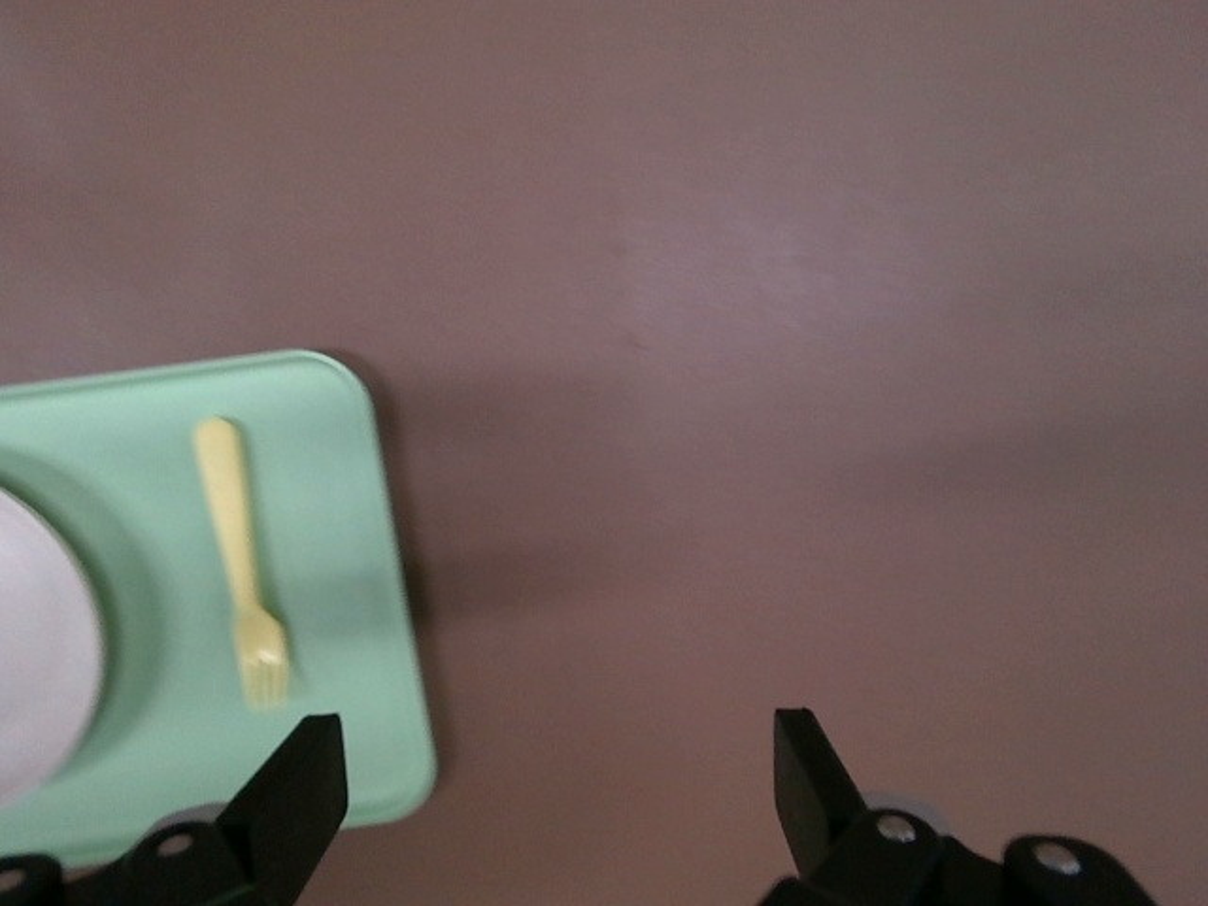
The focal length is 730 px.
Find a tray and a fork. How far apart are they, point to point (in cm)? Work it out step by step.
Tray: pixel (95, 448), depth ≈ 38.1 cm
Fork: pixel (261, 650), depth ≈ 39.9 cm
Offset in the image plane ≈ 13.6 cm
Depth offset = 39.9 − 38.1 = 1.8 cm
Straight-line distance = √(offset in the image plane² + depth offset²) = √(13.6² + 1.8²) = 13.7 cm
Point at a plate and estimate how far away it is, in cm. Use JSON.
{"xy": [51, 652], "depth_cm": 39.5}
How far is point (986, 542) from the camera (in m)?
0.41
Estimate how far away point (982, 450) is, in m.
0.40
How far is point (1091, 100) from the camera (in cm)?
37.4
